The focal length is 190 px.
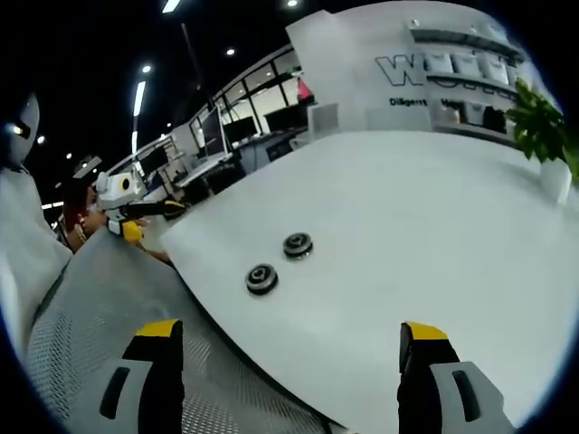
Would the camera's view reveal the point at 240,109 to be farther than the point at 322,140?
Yes

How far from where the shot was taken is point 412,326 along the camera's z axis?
8.3 cm

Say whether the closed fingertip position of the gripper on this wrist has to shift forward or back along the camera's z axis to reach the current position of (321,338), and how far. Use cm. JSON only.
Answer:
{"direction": "forward", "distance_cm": 3.9}

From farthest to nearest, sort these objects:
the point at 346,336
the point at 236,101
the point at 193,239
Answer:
the point at 236,101 → the point at 193,239 → the point at 346,336

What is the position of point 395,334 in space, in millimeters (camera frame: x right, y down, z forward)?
(97, 98, 140)

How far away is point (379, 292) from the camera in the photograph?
0.608ft

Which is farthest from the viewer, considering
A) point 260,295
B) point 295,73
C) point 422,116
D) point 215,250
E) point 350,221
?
point 295,73

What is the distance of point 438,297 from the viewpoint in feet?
0.492

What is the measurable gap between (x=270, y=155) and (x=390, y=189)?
204.4 centimetres

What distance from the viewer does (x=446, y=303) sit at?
0.140 m

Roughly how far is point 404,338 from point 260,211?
400 mm

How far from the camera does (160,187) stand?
3058mm

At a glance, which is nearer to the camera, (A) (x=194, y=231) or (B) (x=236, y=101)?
(A) (x=194, y=231)

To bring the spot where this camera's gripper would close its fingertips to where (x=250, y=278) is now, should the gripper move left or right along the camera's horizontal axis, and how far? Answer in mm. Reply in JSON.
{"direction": "left", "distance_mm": 58}

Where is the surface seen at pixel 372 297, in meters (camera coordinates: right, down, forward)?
(0.086, 0.072, 0.183)

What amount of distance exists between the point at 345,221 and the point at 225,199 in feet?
1.436

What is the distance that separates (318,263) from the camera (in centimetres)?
25.1

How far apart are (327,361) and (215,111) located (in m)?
0.903

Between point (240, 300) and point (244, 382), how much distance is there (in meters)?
0.112

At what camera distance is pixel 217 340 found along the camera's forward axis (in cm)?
19.9

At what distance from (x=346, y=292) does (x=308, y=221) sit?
0.168 meters

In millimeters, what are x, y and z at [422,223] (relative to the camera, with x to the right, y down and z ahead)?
(202, -10, 246)

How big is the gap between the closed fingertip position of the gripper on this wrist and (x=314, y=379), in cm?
7.2

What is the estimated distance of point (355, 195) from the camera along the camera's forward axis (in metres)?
0.373

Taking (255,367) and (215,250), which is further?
(215,250)

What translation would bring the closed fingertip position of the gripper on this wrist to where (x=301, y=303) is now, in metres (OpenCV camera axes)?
(0.007, 0.022, 0.082)

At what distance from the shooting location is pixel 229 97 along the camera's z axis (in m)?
3.504
